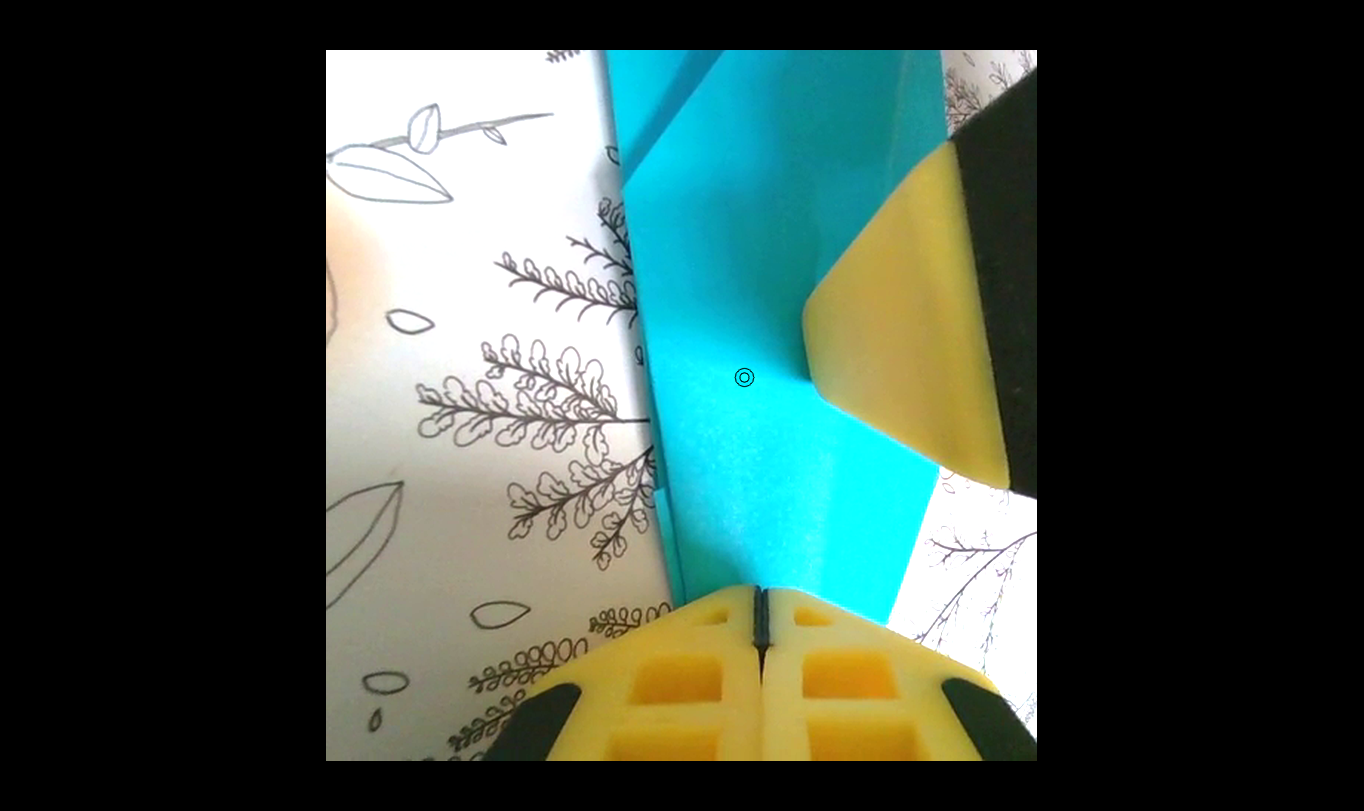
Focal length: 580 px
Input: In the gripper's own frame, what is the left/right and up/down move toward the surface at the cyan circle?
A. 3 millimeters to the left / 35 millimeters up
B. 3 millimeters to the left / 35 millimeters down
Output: A
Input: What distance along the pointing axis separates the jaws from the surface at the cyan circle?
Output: 18 millimeters
